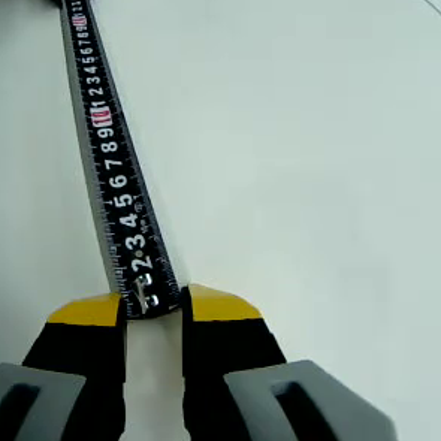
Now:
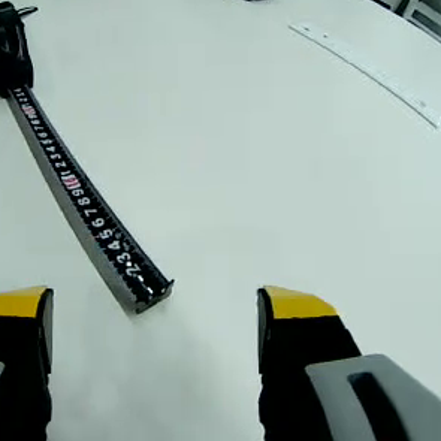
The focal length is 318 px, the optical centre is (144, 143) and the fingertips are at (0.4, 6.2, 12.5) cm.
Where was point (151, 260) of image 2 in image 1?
[168, 259]
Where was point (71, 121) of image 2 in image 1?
[128, 41]
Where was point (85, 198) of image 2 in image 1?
[113, 142]
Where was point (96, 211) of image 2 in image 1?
[120, 164]
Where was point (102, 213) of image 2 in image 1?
[127, 168]
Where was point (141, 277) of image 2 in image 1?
[149, 276]
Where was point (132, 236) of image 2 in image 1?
[155, 215]
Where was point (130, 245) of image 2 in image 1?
[149, 227]
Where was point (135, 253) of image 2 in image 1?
[152, 240]
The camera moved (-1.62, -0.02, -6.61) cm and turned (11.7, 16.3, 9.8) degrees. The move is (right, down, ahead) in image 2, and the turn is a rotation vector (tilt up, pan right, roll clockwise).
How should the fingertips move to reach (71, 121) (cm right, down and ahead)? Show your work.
In image 1: (128, 41)
Lens distortion: small
Corrected for the turn = (128, 41) rotated by (-11.7, -16.3, -9.8) degrees = (24, 117)
Disparity in x = 24 − 71 = -47 px
Pixels from centre = 24 − 144 = -120 px
Depth = (focal length × move right − pixels from centre × move ahead) ÷ disparity = (318 × (-1.62) − (-120) × (-6.61)) ÷ (-47) = (-515.16 − 793.2) ÷ (-47) = -1308.36 ÷ (-47) = 27.8 cm
Right of the camera ≈ -6.6 cm
Down from the camera ≈ -1.9 cm
Offset = (right, down, depth) − fingertips = (-6.6, -1.9, 27.8) − (0.4, 6.2, 12.5) = (-7.0, -8.1, 15.3) cm
Between the fingers? no
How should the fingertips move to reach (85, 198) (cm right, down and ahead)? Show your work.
In image 1: (113, 142)
Lens distortion: small
Corrected for the turn = (113, 142) rotated by (-11.7, -16.3, -9.8) degrees = (21, 224)
Disparity in x = 21 − 85 = -64 px
Pixels from centre = 21 − 144 = -123 px
Depth = (focal length × move right − pixels from centre × move ahead) ÷ disparity = (318 × (-1.62) − (-123) × (-6.61)) ÷ (-64) = (-515.16 − 813.03) ÷ (-64) = -1328.19 ÷ (-64) = 20.8 cm
Right of the camera = (x − centre x) × depth ÷ focal length = (85 − 144) × 20.8 ÷ 318 = -3.9 cm
Down from the camera = (y − centre y) × depth ÷ focal length = (198 − 143) × 20.8 ÷ 318 = 3.6 cm
Offset = (right, down, depth) − fingertips = (-3.9, 3.6, 20.8) − (0.4, 6.2, 12.5) = (-4.3, -2.6, 8.3) cm
Between the fingers? no
